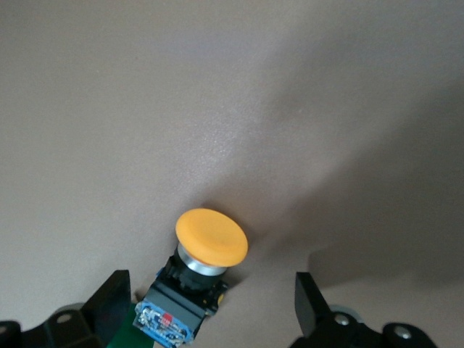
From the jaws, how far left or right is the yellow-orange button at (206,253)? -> Left by 2 mm.
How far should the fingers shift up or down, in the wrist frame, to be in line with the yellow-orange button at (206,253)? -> Up by 26 mm.
